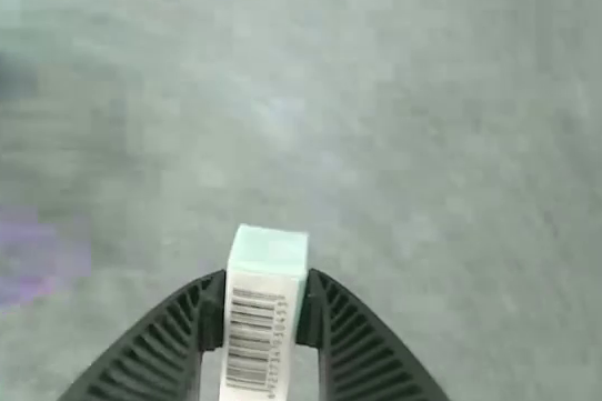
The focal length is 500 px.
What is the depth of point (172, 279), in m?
0.256
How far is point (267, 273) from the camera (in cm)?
11.6
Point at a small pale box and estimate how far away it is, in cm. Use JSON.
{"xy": [259, 350], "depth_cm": 12.6}
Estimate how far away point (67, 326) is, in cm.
26.5
